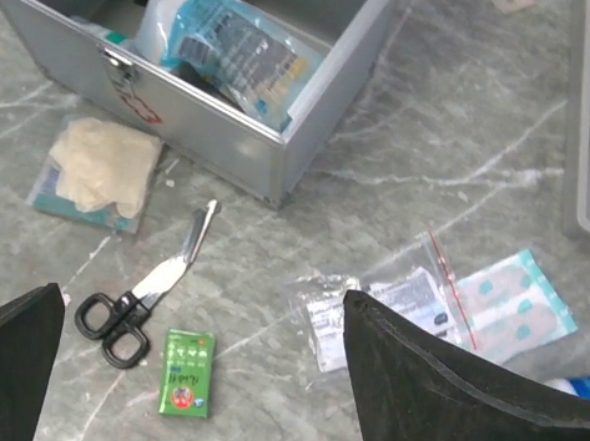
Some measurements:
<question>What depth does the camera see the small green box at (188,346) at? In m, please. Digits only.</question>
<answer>0.382</answer>
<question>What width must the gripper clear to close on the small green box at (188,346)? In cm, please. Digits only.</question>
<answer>3.3</answer>
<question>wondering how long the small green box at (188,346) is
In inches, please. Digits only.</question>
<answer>2.2</answer>
